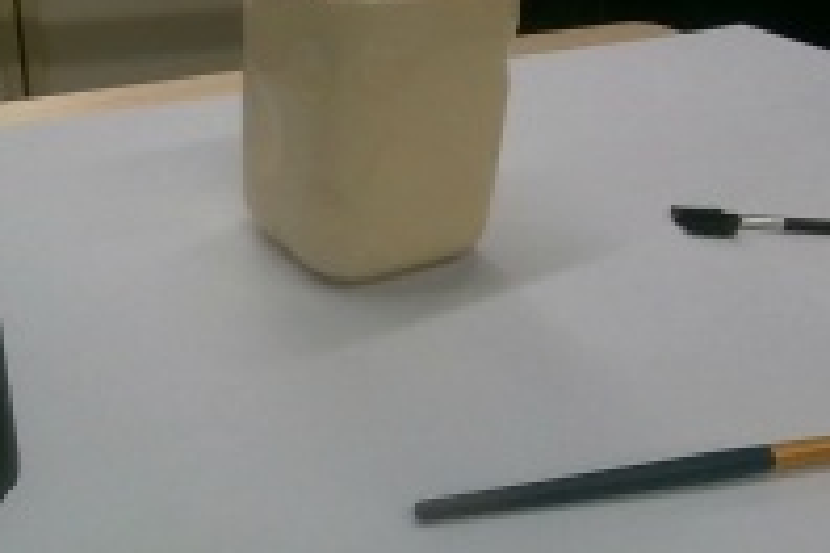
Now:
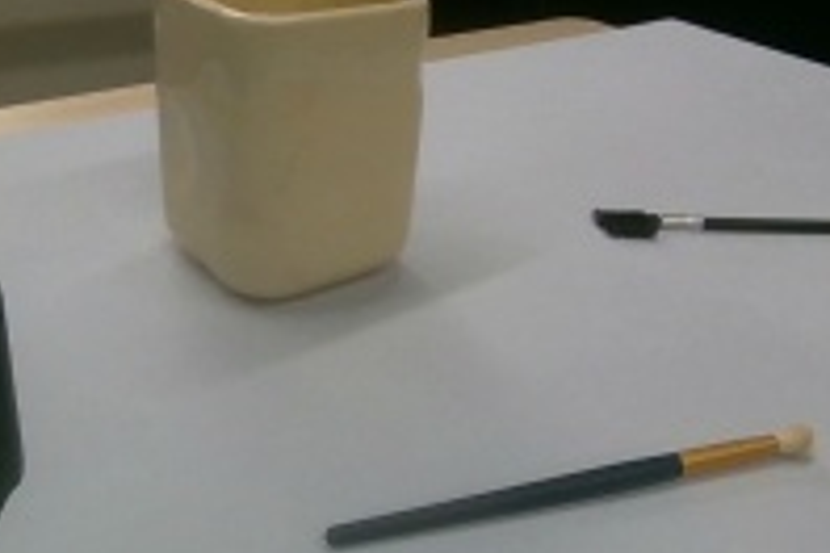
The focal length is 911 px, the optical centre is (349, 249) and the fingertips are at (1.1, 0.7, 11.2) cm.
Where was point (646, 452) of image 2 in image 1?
[736, 444]
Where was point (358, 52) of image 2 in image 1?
[450, 35]
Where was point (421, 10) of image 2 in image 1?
out of view
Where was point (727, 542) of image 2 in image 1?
[822, 536]
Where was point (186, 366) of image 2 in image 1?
[267, 345]
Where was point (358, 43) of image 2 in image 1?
[450, 26]
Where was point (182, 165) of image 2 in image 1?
[266, 146]
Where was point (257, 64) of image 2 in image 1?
[350, 44]
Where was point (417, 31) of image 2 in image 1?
[507, 16]
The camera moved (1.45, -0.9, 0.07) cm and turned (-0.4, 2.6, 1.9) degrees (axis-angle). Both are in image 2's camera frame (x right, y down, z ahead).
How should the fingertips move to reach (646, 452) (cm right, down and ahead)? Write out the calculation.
Same point in image 1: (736, 444)
Lens distortion: small
With the camera's turn undone = (736, 444) rotated by (0.4, -2.6, -1.9) degrees = (694, 422)
Shift in x = 694 - 646 = 48 px
Pixels from centre = 694 - 349 = 345 px
Depth = (focal length * move right - pixels from centre * move ahead) / shift = (911 * 1.45 - 345 * 0.07) / 48 = (1320.95 - 24.15) / 48 = 1296.8 / 48 = 27.0 cm
Right of the camera = (x - centre x) * depth / focal length = (646 - 349) * 27.0 / 911 = 8.8 cm
Down from the camera = (y - centre y) * depth / focal length = (452 - 249) * 27.0 / 911 = 6.0 cm
Offset = (right, down, depth) - fingertips = (8.8, 6.0, 27.0) - (1.1, 0.7, 11.2) = (7.7, 5.3, 15.8) cm
Between the fingers? no
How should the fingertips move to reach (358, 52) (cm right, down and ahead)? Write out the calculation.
Same point in image 1: (450, 35)
Lens distortion: small
With the camera's turn undone = (450, 35) rotated by (0.4, -2.6, -1.9) degrees = (401, 27)
Shift in x = 401 - 358 = 43 px
Pixels from centre = 401 - 349 = 52 px
Depth = (focal length * move right - pixels from centre * move ahead) / shift = (911 * 1.45 - 52 * 0.07) / 43 = (1320.95 - 3.64) / 43 = 1317.31 / 43 = 30.6 cm
Right of the camera = (x - centre x) * depth / focal length = (358 - 349) * 30.6 / 911 = 0.3 cm
Down from the camera = (y - centre y) * depth / focal length = (52 - 249) * 30.6 / 911 = -6.6 cm
Offset = (right, down, depth) - fingertips = (0.3, -6.6, 30.6) - (1.1, 0.7, 11.2) = (-0.8, -7.3, 19.4) cm
Between the fingers? no
